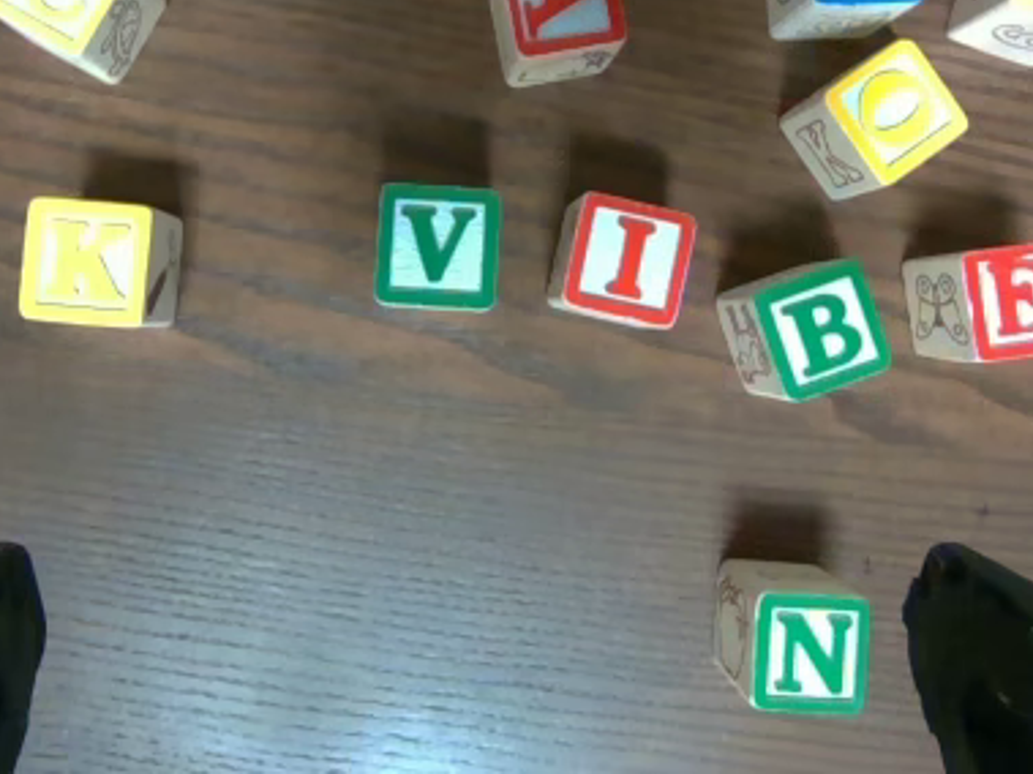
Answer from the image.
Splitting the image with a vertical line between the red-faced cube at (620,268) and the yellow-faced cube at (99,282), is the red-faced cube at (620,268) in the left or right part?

right

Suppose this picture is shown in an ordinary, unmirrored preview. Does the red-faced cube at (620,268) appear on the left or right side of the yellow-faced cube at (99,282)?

right

